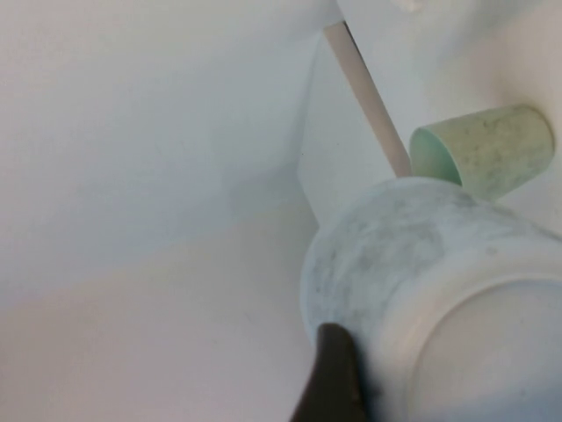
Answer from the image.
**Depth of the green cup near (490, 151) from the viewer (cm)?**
33.1 centimetres.

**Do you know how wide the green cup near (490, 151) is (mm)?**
57 millimetres.

